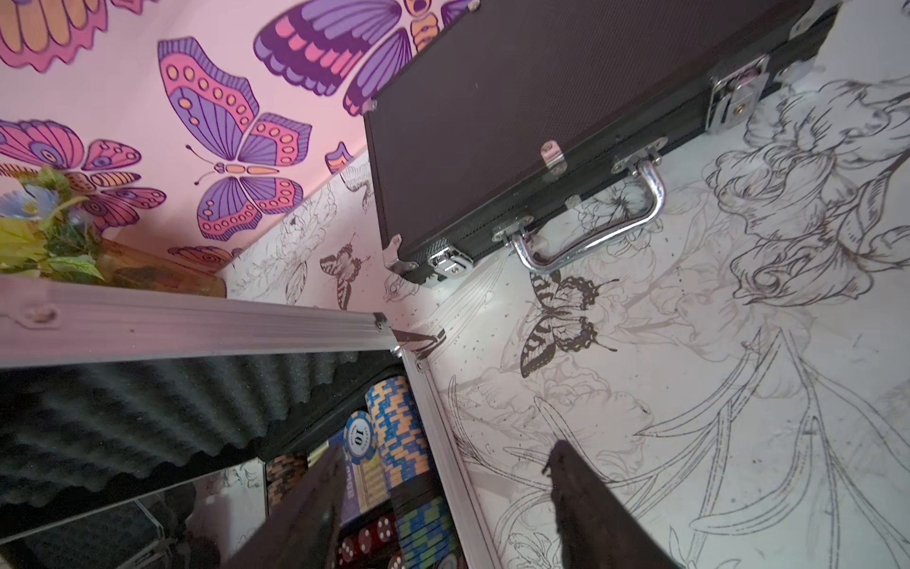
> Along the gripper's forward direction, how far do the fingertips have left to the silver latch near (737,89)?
Roughly 0.142 meters
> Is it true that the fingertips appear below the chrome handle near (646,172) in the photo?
Yep
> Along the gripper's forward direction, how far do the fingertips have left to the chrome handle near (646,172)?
Roughly 0.156 meters
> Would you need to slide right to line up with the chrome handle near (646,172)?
Yep
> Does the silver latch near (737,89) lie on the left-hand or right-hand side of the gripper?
Right
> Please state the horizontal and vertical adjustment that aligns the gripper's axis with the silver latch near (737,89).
Right by 0.161 meters, then up by 0.097 meters
